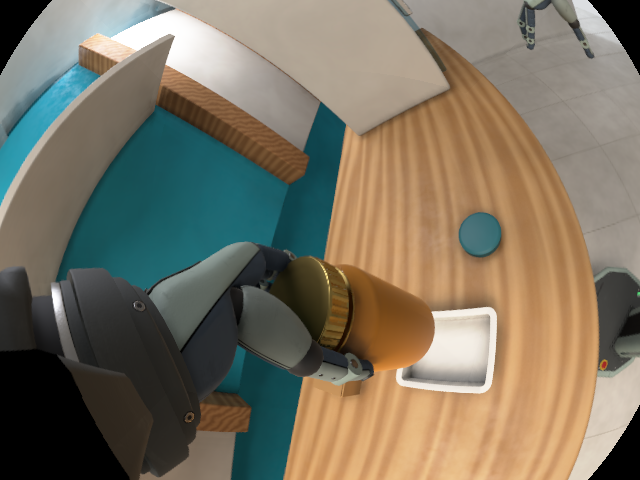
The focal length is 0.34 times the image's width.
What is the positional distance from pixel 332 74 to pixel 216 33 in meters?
1.531

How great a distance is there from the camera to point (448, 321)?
38.5cm

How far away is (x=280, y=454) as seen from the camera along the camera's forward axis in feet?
3.331

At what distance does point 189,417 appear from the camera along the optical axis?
33mm

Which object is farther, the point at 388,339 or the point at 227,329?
the point at 388,339

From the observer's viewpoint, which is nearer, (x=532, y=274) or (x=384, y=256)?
(x=532, y=274)

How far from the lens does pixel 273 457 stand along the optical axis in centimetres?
97.3

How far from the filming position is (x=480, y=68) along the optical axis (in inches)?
60.73

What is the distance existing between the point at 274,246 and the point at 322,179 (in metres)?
0.848

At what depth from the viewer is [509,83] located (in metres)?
1.203

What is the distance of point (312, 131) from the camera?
79.31 inches

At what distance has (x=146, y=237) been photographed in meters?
0.753

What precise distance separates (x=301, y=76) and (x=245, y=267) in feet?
3.040

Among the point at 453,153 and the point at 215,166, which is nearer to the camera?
the point at 453,153

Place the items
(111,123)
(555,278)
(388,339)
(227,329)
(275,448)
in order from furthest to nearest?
(275,448) → (111,123) → (555,278) → (388,339) → (227,329)

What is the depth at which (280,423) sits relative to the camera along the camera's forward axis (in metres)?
1.116

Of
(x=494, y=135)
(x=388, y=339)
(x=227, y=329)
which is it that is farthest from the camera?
(x=494, y=135)

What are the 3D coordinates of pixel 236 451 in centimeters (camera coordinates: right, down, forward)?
(-53.7, 136.1, 84.2)

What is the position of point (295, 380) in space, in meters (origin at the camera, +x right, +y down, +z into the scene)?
(-0.173, 0.990, 1.301)

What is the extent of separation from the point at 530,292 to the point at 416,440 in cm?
38.8

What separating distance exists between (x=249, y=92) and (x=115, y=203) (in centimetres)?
116.4

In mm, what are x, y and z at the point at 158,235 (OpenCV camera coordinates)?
(-734, -20, 796)

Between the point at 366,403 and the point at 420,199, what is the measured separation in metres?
0.574
